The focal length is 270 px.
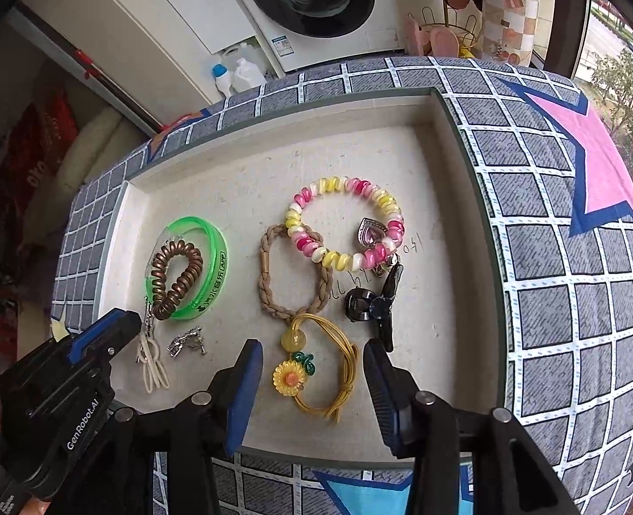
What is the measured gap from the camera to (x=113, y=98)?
0.744 meters

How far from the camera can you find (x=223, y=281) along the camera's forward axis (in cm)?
17.4

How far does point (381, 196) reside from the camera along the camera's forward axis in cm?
15.0

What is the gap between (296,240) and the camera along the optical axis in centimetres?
14.7

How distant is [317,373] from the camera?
0.457ft

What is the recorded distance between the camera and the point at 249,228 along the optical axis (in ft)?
0.601

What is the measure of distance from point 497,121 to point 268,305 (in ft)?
0.707

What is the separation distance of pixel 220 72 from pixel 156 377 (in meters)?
1.229

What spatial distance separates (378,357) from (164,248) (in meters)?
0.160

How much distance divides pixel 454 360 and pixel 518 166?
13.6 centimetres

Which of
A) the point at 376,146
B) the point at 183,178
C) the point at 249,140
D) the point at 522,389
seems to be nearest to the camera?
the point at 522,389

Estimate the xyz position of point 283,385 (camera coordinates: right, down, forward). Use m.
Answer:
(-0.017, 0.067, 0.131)

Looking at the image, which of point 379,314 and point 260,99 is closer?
point 379,314

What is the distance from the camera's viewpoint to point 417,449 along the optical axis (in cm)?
6.1

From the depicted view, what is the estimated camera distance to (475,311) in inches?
4.77

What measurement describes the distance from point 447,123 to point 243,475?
0.259 meters

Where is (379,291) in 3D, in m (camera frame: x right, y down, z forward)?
(0.034, 0.018, 0.143)

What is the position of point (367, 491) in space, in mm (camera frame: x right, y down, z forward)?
(30, 133, 110)

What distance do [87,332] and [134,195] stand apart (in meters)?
0.157

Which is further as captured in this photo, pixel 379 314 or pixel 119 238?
pixel 119 238

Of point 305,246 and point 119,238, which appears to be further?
point 119,238

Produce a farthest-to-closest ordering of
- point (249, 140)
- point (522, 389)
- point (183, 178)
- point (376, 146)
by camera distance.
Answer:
point (183, 178)
point (249, 140)
point (376, 146)
point (522, 389)

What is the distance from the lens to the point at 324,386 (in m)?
0.136
